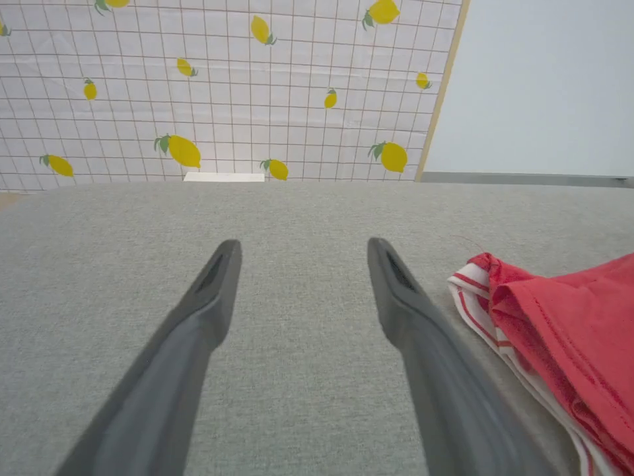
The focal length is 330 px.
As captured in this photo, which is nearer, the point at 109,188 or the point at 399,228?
the point at 399,228

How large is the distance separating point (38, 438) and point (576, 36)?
145.4 centimetres

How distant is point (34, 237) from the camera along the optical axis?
283mm

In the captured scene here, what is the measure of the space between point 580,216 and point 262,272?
38.6 cm

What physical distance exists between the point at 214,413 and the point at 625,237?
1.455ft

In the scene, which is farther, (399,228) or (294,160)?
(294,160)

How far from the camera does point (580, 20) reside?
37.88 inches

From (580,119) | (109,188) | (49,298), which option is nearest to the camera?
(49,298)

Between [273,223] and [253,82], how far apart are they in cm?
59.2

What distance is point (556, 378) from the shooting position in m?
0.186

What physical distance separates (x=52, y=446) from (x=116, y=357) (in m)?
0.052

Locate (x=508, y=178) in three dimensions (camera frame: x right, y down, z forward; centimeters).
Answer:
(72.1, -22.9, 126.0)

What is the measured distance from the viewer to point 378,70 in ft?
2.610

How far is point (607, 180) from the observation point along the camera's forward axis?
1340 mm

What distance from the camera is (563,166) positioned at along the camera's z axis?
126.6cm

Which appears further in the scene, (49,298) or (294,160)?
(294,160)

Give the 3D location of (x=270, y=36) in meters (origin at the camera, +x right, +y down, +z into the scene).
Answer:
(-0.108, -0.467, 0.713)

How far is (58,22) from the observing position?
622 mm

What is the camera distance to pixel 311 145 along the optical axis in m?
0.884

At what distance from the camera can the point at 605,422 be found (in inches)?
6.30

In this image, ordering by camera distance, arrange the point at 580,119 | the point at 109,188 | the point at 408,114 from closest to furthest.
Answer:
the point at 109,188
the point at 408,114
the point at 580,119

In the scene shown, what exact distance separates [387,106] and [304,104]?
22.1 cm

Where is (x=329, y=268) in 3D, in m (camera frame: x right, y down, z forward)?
(0.010, 0.025, 0.269)
